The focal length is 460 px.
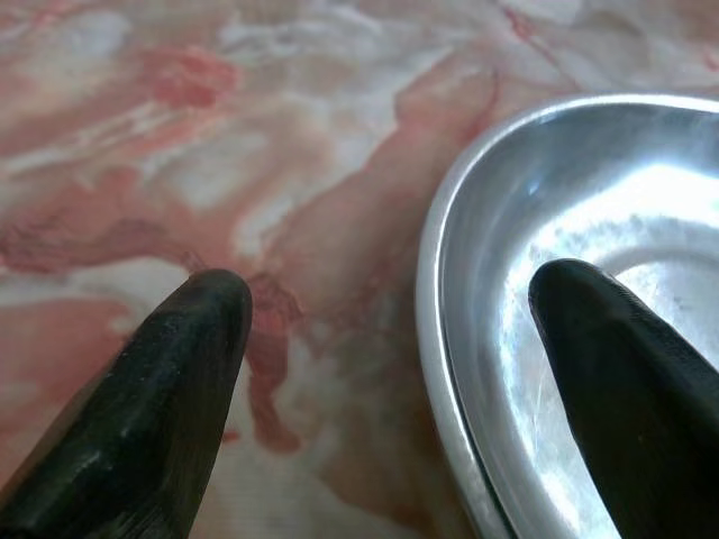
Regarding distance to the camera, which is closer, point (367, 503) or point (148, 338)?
point (148, 338)

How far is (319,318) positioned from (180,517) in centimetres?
6.9

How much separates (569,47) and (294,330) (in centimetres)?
21.2

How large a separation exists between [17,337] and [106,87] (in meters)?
0.110

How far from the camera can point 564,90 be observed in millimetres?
210

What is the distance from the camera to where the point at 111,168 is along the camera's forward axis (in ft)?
0.508

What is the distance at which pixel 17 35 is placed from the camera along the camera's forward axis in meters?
0.193

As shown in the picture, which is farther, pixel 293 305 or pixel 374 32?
pixel 374 32

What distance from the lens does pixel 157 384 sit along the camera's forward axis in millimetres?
61

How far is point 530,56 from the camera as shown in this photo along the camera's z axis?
22.5 cm

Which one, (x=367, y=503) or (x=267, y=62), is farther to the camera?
(x=267, y=62)

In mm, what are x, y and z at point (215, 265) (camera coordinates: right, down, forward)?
(-44, -1, 136)

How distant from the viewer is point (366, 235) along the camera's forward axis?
14.8cm

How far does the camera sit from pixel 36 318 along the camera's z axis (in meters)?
0.122

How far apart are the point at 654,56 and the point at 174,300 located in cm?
27.2

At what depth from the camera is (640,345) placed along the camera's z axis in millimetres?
68

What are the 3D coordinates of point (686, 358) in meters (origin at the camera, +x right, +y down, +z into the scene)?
(0.046, 0.013, 0.064)

